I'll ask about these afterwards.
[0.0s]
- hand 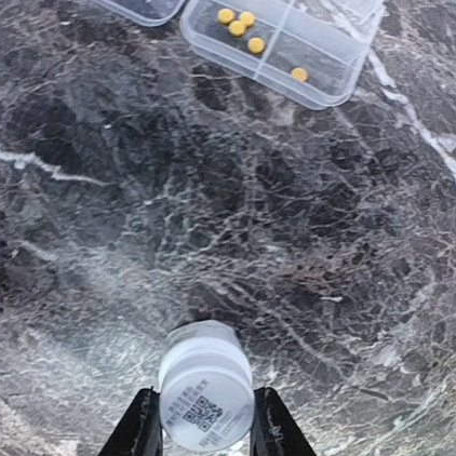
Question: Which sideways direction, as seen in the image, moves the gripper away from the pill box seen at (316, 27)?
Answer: left

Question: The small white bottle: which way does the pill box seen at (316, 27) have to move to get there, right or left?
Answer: left

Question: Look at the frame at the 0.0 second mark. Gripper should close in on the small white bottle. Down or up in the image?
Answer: up

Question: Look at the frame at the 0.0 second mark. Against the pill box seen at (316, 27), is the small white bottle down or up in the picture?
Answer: down

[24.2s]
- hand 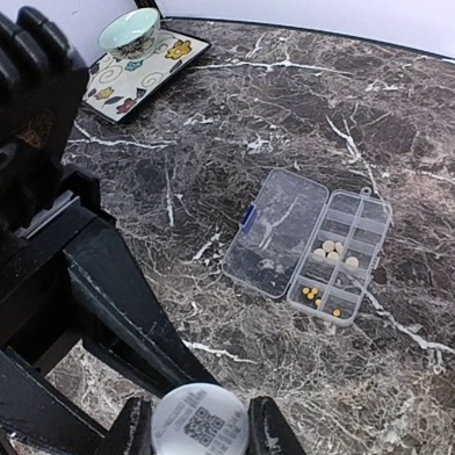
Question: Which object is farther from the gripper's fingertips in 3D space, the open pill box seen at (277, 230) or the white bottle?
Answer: open pill box

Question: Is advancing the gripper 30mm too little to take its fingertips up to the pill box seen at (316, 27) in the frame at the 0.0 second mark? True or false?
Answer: True

